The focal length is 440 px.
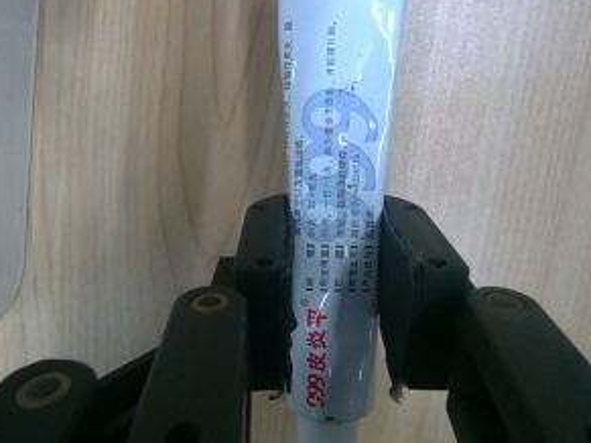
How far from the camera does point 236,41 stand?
121mm

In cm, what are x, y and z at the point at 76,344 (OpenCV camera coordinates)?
(-6.8, 3.8, 13.5)

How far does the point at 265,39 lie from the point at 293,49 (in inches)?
1.45

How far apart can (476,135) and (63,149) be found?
11.8cm

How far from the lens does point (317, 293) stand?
3.72 inches

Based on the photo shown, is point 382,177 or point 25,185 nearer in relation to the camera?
point 382,177

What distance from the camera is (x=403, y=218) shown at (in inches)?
3.64

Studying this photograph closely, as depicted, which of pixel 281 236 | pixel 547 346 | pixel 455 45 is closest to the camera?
pixel 547 346

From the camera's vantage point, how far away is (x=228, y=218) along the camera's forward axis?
128mm

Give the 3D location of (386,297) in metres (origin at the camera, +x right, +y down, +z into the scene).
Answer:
(0.019, 0.016, 0.091)

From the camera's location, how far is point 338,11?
8.4cm

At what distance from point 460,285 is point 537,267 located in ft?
0.23

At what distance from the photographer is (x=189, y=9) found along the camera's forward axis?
12.0 cm

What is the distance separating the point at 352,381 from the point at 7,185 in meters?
0.11

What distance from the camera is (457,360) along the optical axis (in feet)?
0.25

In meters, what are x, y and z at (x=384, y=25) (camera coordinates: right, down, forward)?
(0.017, -0.038, 0.085)

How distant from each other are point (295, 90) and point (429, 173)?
0.178 feet

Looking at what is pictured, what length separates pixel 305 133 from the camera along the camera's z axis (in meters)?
0.09

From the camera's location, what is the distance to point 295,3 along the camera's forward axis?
8.6cm

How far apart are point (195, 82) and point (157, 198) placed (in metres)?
0.04

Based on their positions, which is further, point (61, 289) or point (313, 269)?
point (61, 289)

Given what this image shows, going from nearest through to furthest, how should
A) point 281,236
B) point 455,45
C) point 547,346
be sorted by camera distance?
point 547,346, point 281,236, point 455,45

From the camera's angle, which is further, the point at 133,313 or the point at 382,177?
the point at 133,313
